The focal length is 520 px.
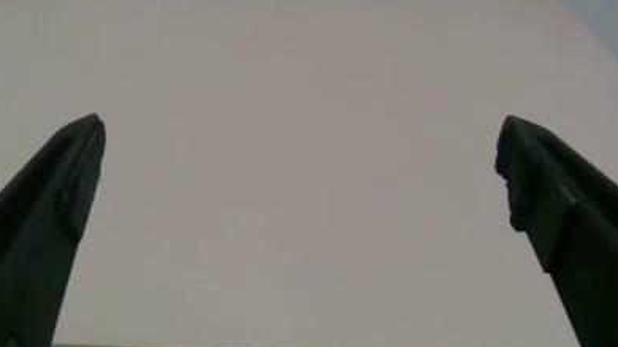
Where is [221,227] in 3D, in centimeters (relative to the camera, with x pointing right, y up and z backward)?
(-6.6, -4.1, -38.9)

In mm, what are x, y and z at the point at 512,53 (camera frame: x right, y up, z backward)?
(224, 134, -583)

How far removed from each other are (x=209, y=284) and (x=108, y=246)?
0.082 m

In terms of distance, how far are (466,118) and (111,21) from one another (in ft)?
1.334

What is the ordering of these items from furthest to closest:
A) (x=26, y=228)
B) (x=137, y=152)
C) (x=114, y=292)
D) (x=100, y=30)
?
1. (x=100, y=30)
2. (x=137, y=152)
3. (x=114, y=292)
4. (x=26, y=228)

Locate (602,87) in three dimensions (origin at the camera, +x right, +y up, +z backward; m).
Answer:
(0.300, 0.088, -0.549)

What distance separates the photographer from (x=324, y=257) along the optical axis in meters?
0.378

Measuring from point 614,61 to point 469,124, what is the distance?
22.4 centimetres

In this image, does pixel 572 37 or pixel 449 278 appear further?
pixel 572 37

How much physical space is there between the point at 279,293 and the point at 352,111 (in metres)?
0.205

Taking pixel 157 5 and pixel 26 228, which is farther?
pixel 157 5

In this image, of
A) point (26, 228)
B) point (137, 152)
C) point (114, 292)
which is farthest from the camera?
point (137, 152)

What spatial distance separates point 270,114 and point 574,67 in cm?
33.8

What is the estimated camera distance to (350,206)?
1.351ft

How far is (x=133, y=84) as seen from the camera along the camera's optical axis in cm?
50.0

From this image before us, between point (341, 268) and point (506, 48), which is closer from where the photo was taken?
point (341, 268)

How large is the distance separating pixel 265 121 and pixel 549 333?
0.903ft

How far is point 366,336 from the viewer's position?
34.0 centimetres

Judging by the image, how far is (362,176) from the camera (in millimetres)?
436

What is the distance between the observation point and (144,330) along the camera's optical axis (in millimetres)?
330

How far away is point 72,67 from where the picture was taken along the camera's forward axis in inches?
20.29

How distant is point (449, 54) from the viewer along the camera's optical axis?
0.573 metres

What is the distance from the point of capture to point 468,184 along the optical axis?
439mm
